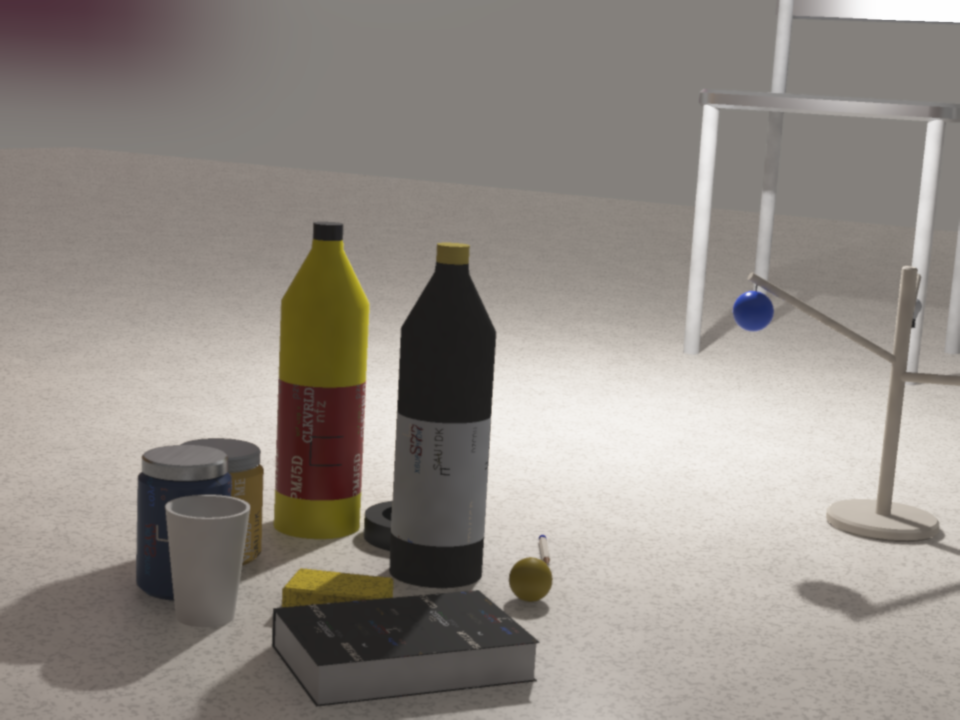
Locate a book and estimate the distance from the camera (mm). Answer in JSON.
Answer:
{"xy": [402, 646], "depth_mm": 1153}

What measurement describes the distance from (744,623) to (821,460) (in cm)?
65.2

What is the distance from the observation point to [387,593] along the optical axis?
1.304 m

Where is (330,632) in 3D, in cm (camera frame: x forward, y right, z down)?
(117.3, -11.6, 21.1)

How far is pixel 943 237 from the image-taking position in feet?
17.107

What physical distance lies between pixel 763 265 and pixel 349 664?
2.010 metres

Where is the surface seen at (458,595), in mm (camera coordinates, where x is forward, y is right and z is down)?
(1272, -18, 198)

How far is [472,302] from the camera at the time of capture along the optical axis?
1359mm

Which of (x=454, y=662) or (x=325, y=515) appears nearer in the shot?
(x=454, y=662)

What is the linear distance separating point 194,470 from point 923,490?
3.116 feet

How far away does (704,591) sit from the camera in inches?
55.82

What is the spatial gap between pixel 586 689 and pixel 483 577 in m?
0.265

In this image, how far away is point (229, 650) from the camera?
121.1 centimetres

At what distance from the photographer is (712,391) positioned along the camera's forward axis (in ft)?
7.711

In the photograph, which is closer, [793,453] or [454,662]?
[454,662]

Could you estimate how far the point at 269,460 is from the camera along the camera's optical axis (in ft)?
5.884

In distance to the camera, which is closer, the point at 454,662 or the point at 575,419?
the point at 454,662

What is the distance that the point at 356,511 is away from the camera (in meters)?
1.530
